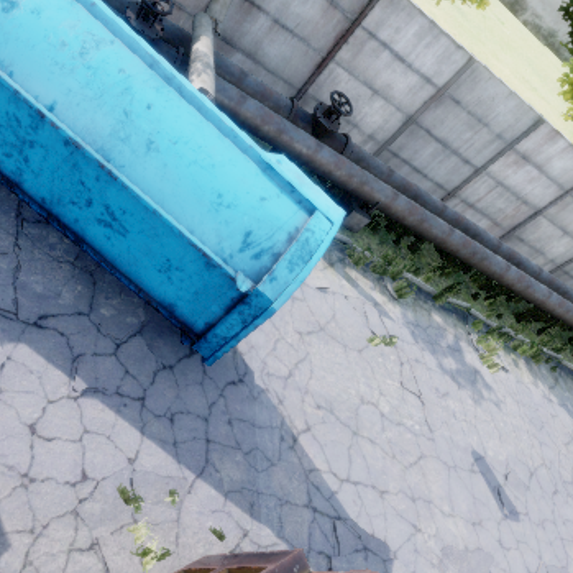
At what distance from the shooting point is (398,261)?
47.1ft

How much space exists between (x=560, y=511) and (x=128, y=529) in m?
10.8

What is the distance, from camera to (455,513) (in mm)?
9820

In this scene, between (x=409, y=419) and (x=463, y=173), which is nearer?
(x=409, y=419)

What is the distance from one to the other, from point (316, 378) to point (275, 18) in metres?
8.33

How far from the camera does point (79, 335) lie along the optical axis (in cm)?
673

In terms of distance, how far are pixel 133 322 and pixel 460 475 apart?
7.27 meters

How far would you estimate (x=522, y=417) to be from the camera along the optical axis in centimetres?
1384

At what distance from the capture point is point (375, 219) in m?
14.9

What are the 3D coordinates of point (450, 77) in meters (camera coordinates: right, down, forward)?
(3.85, -4.95, 14.33)

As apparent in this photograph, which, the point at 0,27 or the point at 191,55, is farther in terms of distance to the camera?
the point at 191,55

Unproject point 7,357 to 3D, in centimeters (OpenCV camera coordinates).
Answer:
(-335, 84, 585)

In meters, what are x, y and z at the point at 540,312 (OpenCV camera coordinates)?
(7.98, 0.99, 18.19)

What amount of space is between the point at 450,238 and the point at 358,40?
5.18 metres

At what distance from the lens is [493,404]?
13.2m

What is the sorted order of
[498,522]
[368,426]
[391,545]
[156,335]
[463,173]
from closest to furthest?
[156,335] → [391,545] → [368,426] → [498,522] → [463,173]

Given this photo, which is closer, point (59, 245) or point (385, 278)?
point (59, 245)

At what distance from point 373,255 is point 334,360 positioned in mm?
4314

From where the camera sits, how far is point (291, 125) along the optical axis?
11.6m

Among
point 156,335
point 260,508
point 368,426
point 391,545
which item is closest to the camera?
point 260,508

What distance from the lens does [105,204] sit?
6339mm

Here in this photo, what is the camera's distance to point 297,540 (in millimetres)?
7107

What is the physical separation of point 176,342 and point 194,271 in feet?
5.61
